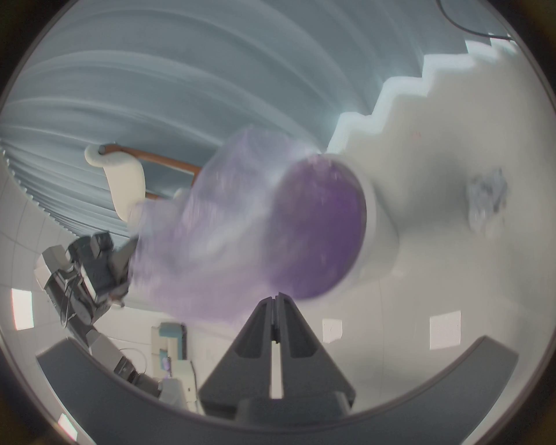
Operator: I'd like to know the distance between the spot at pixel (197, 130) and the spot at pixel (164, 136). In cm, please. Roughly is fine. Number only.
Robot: 13
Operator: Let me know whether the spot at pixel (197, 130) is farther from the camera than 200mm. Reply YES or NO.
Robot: YES.
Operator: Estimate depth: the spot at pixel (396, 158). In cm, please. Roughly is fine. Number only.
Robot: 30
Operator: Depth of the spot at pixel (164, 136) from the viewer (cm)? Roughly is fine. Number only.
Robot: 40
